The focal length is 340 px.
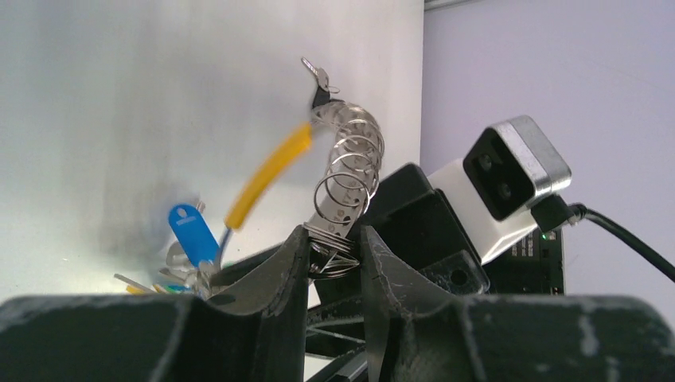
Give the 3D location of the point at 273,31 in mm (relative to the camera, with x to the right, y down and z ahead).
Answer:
(-63, -153, 322)

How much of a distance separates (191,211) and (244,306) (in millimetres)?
190

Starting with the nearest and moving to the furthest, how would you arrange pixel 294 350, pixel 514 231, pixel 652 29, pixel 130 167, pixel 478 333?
1. pixel 478 333
2. pixel 294 350
3. pixel 514 231
4. pixel 130 167
5. pixel 652 29

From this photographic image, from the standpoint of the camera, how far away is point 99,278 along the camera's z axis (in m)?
0.195

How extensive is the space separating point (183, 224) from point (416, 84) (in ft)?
2.030

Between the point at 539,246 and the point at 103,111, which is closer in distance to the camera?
the point at 103,111

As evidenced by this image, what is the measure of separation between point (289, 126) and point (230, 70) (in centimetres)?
8.6

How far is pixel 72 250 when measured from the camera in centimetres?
18.3

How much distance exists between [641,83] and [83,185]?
2.778 ft

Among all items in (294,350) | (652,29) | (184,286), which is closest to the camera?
(294,350)

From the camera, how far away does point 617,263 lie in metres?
0.632

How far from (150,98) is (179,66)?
0.033m

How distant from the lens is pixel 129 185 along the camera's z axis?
209 mm

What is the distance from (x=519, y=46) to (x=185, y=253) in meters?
0.773

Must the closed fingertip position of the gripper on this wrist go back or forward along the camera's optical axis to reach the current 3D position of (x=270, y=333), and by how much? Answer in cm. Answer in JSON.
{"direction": "back", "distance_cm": 9.0}

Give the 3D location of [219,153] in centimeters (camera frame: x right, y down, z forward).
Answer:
(-9.5, -3.2, 27.0)

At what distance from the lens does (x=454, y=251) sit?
0.580 feet

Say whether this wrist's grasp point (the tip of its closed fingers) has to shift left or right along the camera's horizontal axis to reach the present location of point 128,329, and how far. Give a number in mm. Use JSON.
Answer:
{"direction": "left", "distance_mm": 18}

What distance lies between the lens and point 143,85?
215 mm

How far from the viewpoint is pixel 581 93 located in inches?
26.33

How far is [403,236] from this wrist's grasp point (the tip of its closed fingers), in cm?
5.4

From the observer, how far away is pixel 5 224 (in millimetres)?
160

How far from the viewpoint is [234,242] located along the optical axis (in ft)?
0.937

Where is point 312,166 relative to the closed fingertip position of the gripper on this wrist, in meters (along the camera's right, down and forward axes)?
(-0.029, -0.048, 0.236)

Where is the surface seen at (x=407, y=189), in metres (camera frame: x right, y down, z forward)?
(0.037, -0.003, 0.187)

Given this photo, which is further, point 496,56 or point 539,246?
point 496,56

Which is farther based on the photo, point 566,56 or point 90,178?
point 566,56
